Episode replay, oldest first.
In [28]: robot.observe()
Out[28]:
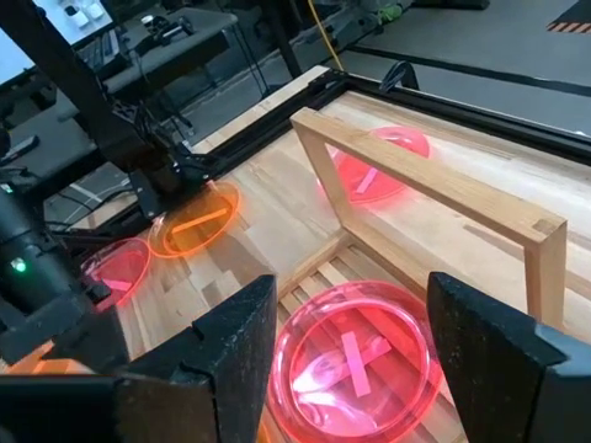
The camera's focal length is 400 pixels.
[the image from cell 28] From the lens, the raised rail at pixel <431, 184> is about 23cm away.
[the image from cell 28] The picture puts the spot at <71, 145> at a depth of 98cm.
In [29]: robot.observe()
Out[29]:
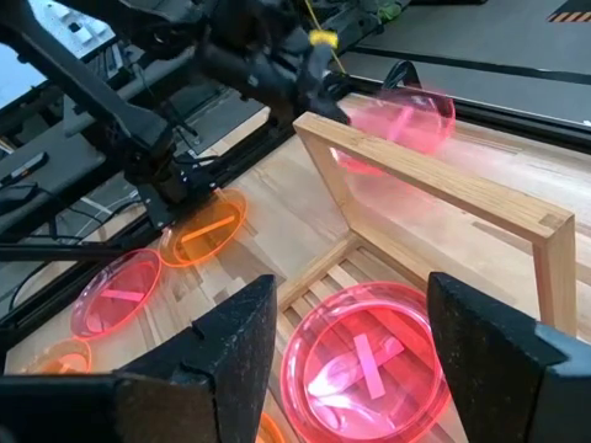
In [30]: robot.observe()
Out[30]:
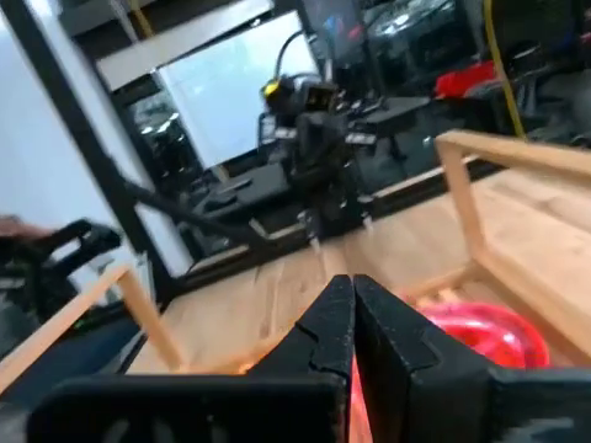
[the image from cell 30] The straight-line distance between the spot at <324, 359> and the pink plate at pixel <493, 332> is 34cm.
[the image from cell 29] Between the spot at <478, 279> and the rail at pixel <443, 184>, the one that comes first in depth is the rail at pixel <443, 184>.
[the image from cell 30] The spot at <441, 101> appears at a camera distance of 281cm.
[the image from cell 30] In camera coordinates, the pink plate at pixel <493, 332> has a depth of 34cm.
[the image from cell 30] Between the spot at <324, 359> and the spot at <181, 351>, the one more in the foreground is the spot at <324, 359>.
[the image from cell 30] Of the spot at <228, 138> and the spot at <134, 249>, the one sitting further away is the spot at <228, 138>.
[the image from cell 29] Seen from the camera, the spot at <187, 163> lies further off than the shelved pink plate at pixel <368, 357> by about 39cm.
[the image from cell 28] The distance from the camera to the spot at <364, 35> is 337cm.
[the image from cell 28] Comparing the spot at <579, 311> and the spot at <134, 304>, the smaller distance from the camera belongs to the spot at <579, 311>.
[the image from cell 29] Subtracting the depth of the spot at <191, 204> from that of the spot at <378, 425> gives -37cm.
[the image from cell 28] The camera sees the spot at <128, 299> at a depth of 57cm.
